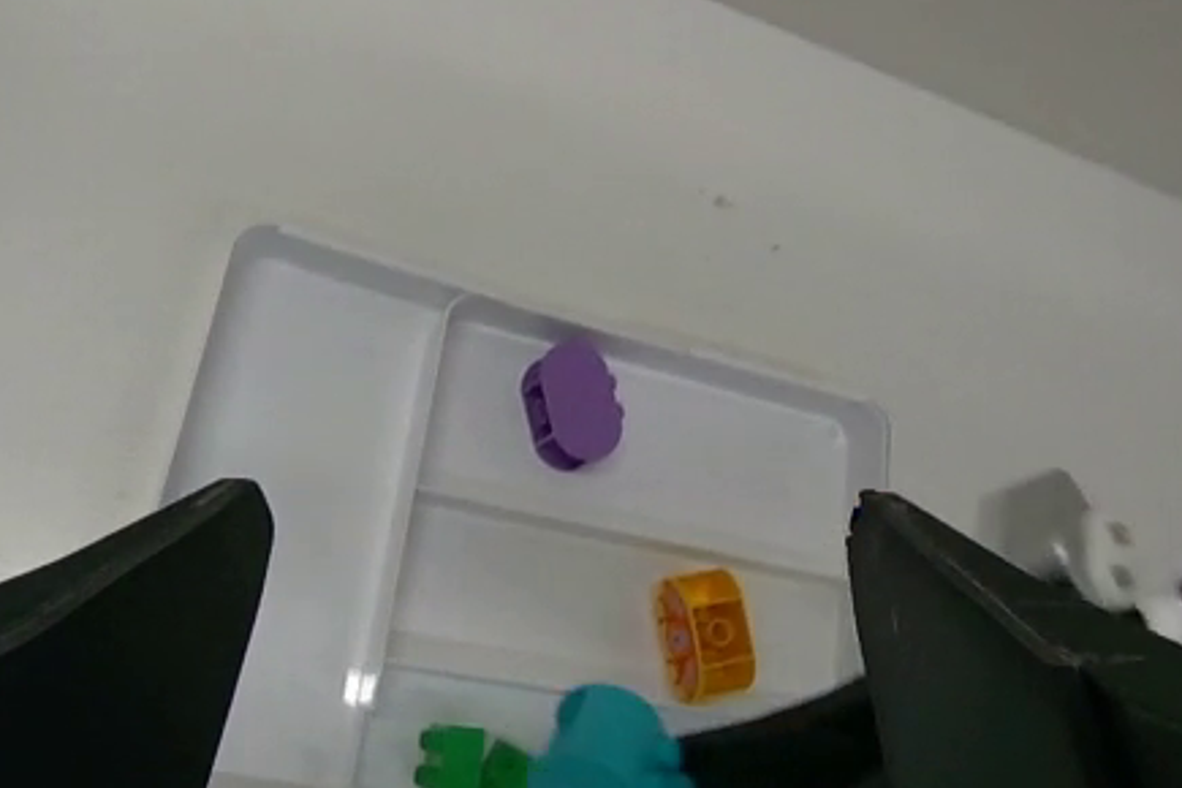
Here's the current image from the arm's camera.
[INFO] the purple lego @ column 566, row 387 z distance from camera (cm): 54.7
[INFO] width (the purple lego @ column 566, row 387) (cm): 4.6
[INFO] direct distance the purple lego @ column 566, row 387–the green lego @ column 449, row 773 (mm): 194
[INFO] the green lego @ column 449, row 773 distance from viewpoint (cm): 49.1
